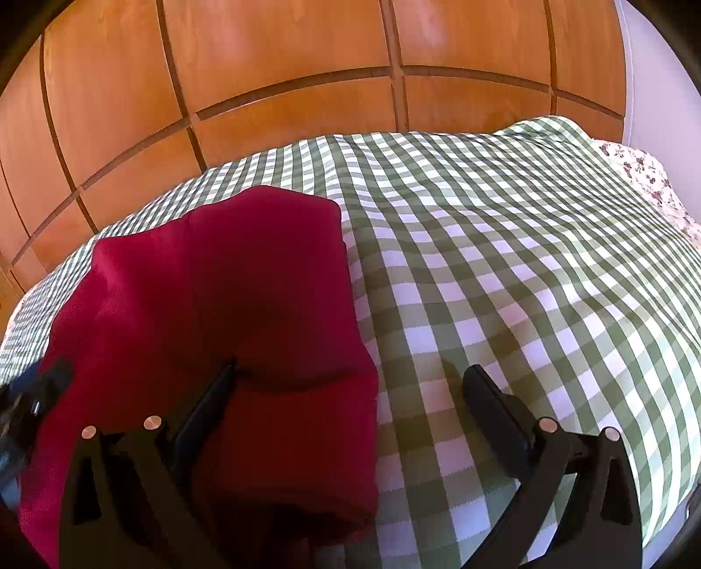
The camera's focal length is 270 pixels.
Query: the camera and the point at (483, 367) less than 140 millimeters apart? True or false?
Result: true
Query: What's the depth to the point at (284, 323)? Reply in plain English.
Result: I'd estimate 105 millimeters.
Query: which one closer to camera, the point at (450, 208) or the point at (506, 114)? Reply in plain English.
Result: Should be the point at (450, 208).
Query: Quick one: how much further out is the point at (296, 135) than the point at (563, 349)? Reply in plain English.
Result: Roughly 314 millimeters.
